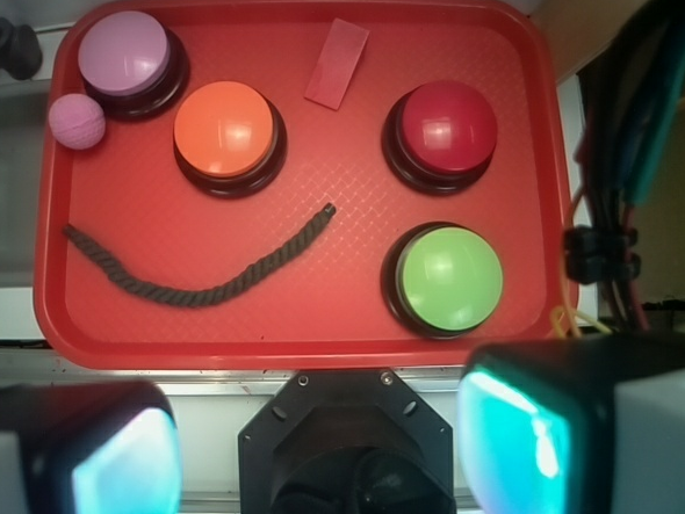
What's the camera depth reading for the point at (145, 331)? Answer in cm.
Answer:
About 27.3 centimeters from the camera.
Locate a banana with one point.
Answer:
I can't answer that: there isn't a banana in the photo.
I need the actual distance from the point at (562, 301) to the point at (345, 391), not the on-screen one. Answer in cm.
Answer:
Just about 17.9 centimeters.
